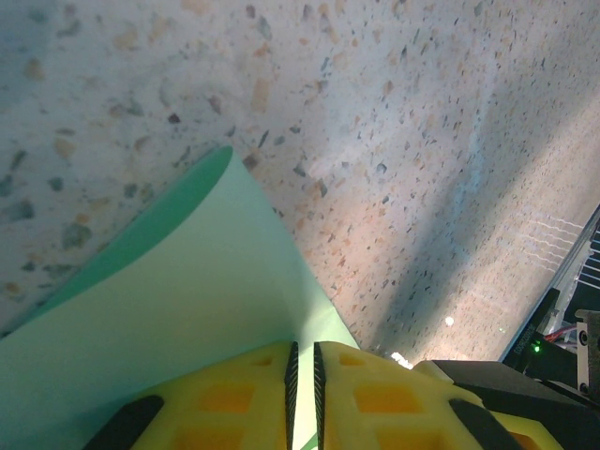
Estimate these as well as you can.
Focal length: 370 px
What's the distance to the paper at <187, 291> from the camera position?
[a] 3 centimeters [b] 6 centimeters [c] 2 centimeters

b

What's the distance to point <549, 104> from the camera position?
[a] 18 centimeters [b] 38 centimeters

a

What's the distance to point <420, 63> from the camera position?
[a] 15 centimeters [b] 5 centimeters [c] 9 centimeters [d] 25 centimeters

c

What's the distance to point <280, 119> from the camera position?
[a] 4 centimeters [b] 7 centimeters

b

